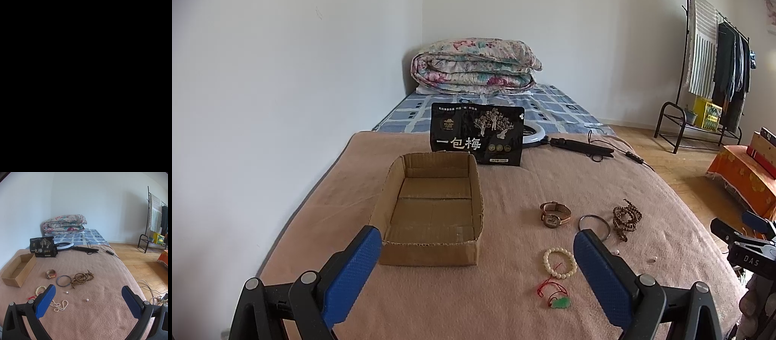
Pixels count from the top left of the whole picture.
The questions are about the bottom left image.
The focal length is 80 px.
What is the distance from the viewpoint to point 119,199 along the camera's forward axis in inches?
53.73

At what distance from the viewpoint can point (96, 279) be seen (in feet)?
1.179

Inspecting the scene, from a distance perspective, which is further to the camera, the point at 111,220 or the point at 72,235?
the point at 111,220

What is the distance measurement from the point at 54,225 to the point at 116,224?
1343mm

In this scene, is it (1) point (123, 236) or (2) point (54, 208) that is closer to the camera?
(2) point (54, 208)

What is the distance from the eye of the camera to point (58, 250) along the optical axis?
0.633 m

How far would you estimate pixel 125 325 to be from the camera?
15.6 cm

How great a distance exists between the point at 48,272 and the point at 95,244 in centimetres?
51.0

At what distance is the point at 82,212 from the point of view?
154.9 centimetres

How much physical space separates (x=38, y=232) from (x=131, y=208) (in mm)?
2083

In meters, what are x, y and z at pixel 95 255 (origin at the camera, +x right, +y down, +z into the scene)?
(0.086, -0.002, 0.571)

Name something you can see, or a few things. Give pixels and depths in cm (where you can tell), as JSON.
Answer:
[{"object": "clothes rack", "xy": [148, 210]}, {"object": "pearl necklace", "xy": [60, 306]}, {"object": "watch", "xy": [50, 274], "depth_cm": 39.0}]

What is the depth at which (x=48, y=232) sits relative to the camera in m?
1.239

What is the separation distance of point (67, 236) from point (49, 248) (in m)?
0.616

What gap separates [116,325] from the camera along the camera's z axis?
0.537ft

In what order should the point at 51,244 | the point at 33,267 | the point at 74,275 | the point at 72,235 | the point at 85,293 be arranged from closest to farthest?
the point at 85,293 → the point at 74,275 → the point at 33,267 → the point at 51,244 → the point at 72,235

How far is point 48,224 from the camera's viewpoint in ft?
3.801

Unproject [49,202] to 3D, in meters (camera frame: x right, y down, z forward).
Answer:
(-0.758, -1.186, 1.332)
